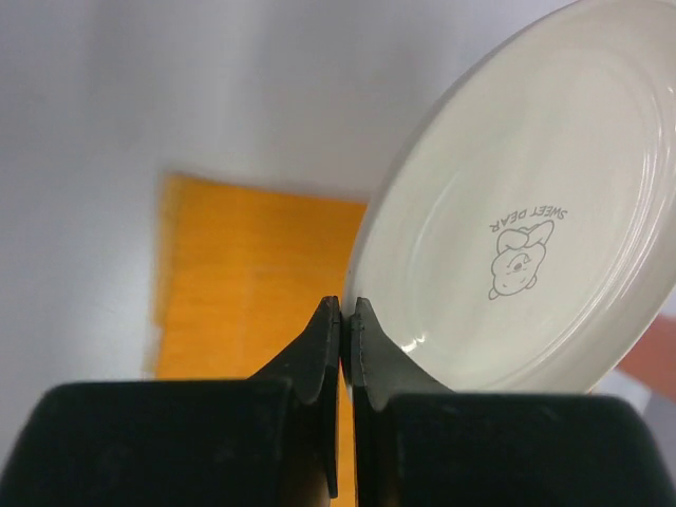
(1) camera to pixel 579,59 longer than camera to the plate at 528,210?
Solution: no
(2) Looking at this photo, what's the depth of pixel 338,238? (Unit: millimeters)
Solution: approx. 270 mm
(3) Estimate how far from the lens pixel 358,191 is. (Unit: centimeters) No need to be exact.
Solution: approx. 27 cm
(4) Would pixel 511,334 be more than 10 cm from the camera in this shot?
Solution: yes
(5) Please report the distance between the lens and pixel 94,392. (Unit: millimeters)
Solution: approx. 34 mm
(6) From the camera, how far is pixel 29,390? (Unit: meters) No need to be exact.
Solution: approx. 0.20 m
